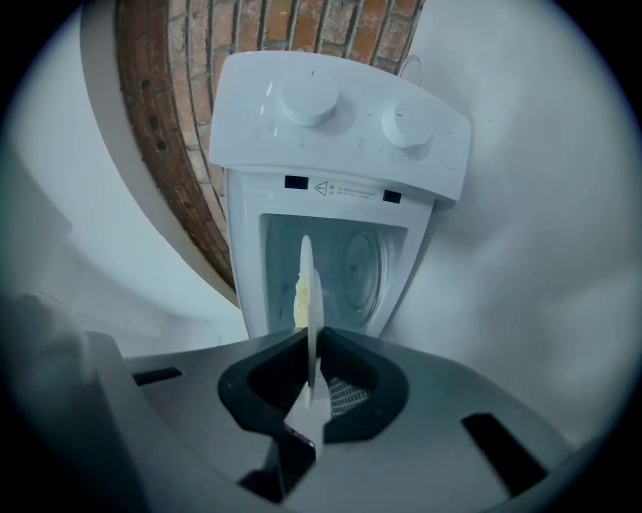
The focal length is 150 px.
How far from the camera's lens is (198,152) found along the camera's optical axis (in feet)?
1.021

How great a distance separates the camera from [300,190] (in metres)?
0.143

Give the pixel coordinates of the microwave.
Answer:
(342, 129)

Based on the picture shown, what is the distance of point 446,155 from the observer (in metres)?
0.109

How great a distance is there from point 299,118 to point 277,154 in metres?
0.033

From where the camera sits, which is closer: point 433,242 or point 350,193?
point 350,193

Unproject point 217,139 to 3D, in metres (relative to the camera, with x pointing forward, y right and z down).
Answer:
(0.088, -0.082, -0.091)

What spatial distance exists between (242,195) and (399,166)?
153 mm

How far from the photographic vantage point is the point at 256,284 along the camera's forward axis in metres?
0.183

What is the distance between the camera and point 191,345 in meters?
1.921

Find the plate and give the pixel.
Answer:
(309, 292)

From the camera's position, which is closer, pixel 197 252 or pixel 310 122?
pixel 310 122

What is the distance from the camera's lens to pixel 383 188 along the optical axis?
0.492 feet

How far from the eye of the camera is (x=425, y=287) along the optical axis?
190mm

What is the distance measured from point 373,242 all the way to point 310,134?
21.4cm

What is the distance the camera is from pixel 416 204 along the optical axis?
16.3cm

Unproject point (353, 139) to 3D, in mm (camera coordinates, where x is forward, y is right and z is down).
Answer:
(103, 25, -92)

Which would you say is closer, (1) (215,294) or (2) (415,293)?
(2) (415,293)

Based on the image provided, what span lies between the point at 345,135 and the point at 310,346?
0.158m
